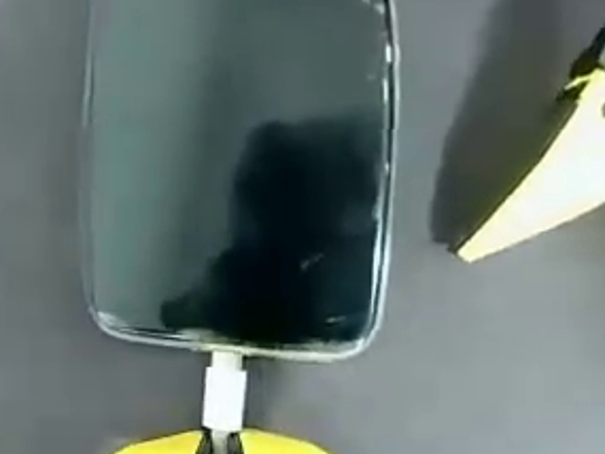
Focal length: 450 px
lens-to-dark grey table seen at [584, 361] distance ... 12.0 cm
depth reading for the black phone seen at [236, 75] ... 10.4 cm
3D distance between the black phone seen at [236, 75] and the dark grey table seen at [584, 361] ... 13.5 cm
